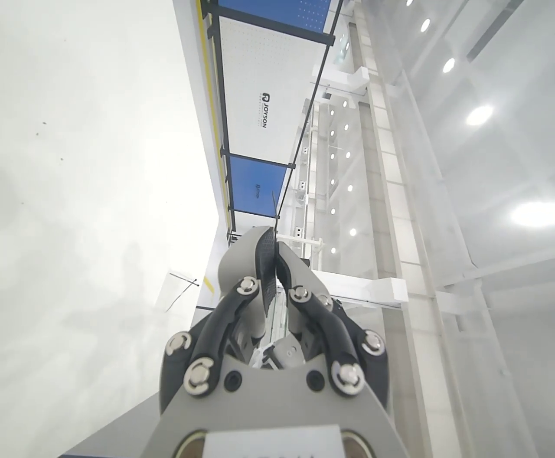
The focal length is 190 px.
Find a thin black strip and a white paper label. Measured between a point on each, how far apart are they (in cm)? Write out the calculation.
Thin black strip: at (326, 38), depth ≈ 129.7 cm
White paper label: at (307, 441), depth ≈ 4.8 cm
Gap in the image plane ≈ 140.2 cm
Depth gap = 129.7 - 4.8 = 124.9 cm
Distance = sqrt(gap in the image plane^2 + depth gap^2) = sqrt(140.2^2 + 124.9^2) = 187.8 cm
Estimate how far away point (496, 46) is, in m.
2.739
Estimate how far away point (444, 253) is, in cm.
300.3
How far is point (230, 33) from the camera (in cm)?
132.5
